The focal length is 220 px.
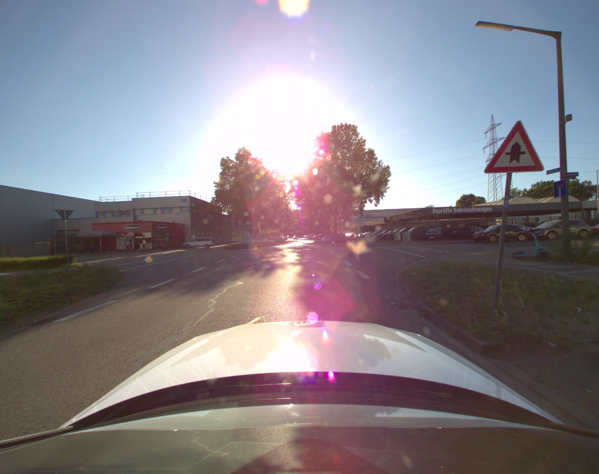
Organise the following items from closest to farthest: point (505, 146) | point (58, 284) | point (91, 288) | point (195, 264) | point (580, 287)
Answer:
point (505, 146)
point (580, 287)
point (58, 284)
point (91, 288)
point (195, 264)

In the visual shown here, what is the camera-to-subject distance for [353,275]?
328 inches

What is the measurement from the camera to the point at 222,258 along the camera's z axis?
15930 millimetres

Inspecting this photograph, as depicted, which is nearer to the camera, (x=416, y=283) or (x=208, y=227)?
(x=416, y=283)

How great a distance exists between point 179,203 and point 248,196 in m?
11.5

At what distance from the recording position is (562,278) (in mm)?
5641

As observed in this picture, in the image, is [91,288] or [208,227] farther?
[208,227]

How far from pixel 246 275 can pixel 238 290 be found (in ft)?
7.90

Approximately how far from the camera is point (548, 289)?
4546 millimetres

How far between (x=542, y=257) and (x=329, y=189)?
89.2ft

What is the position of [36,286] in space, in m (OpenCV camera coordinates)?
(-7.33, 1.36, 6.15)

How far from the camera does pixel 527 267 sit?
745 cm

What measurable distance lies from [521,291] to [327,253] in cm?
1228

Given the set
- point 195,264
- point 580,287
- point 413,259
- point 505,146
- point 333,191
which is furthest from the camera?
point 333,191

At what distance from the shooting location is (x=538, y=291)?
4.50m

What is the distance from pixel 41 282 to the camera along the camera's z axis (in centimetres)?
663

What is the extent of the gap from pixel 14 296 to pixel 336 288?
7.84 meters

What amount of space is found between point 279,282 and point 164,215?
1512 inches

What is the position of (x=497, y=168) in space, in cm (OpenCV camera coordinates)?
(302, -102, 348)

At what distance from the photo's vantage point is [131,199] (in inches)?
1495

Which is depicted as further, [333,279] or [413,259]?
[413,259]

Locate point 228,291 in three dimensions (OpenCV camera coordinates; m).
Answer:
(-2.19, 1.59, 6.53)

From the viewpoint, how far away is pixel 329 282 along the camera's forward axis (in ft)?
23.8
